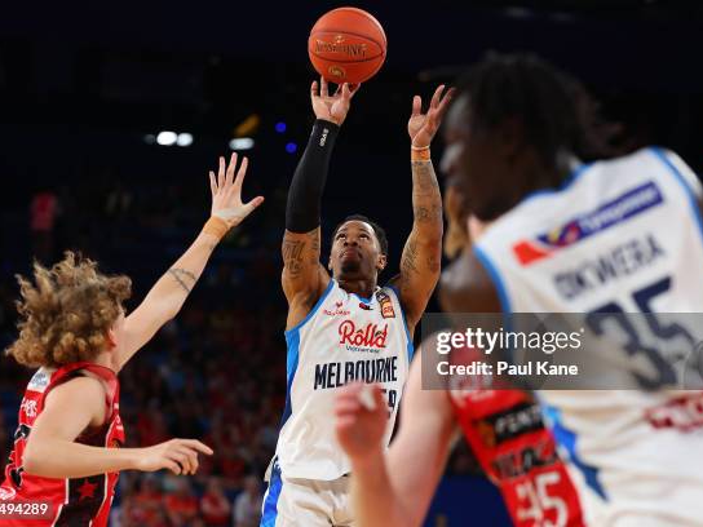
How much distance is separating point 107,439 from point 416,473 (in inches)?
85.6

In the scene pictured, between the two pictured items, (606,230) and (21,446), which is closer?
(606,230)

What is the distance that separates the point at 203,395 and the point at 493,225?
13.2m

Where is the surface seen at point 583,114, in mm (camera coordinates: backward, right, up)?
(-2372, 468, 301)

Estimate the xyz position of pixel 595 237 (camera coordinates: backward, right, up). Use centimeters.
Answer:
(-215, 45, 5)

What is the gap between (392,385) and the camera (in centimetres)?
584

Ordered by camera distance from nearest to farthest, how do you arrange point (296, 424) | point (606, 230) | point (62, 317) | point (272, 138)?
point (606, 230), point (62, 317), point (296, 424), point (272, 138)

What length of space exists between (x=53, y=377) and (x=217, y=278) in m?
13.6

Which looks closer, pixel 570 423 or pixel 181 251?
pixel 570 423

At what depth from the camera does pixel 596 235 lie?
2151mm

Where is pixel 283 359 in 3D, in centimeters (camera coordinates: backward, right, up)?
(-1706, -98, -140)

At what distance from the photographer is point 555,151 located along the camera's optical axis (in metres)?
2.29

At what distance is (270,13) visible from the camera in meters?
14.6

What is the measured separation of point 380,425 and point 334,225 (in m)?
17.2

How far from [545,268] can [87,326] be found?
2733 mm

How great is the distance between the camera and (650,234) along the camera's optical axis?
2.15 m

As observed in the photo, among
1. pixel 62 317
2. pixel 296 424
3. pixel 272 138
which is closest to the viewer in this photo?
pixel 62 317

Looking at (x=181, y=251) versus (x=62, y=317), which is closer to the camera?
(x=62, y=317)

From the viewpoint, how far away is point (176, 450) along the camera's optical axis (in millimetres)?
3814

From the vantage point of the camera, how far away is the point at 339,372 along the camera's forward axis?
18.8 feet

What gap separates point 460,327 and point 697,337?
0.63 meters

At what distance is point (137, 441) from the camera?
13.3 metres

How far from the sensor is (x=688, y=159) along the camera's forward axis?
1849cm
